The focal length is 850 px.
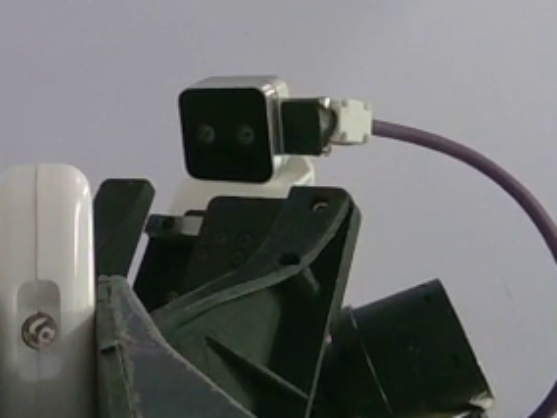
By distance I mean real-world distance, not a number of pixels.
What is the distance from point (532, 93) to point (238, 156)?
618 mm

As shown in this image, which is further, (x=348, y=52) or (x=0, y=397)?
(x=348, y=52)

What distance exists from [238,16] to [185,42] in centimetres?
5.7

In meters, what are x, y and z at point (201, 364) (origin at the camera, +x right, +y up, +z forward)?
(-0.023, -0.045, 0.250)

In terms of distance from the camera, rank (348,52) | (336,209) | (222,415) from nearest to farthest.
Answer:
(222,415) → (336,209) → (348,52)

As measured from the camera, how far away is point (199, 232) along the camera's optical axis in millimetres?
341

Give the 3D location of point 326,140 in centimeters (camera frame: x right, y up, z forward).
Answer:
(1.8, 2.8, 36.2)

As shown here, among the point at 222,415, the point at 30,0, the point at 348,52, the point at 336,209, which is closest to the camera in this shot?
the point at 222,415

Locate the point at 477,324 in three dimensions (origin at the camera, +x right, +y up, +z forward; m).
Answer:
(0.196, -0.118, 0.945)

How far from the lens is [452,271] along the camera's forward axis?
933 millimetres

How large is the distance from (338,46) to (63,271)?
2.530 ft

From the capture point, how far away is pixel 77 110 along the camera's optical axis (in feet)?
2.711

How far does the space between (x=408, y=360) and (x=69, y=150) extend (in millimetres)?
541

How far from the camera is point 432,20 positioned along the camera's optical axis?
88.5 cm

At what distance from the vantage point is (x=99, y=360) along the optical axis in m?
0.098

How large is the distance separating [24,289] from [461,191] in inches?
32.80

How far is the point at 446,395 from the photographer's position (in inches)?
14.43

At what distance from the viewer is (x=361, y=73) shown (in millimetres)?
877

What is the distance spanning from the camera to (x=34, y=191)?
126 millimetres

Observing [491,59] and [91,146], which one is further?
[491,59]

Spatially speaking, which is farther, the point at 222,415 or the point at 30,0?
the point at 30,0

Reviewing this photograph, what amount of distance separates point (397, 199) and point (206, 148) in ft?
1.848

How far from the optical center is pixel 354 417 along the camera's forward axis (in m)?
0.371
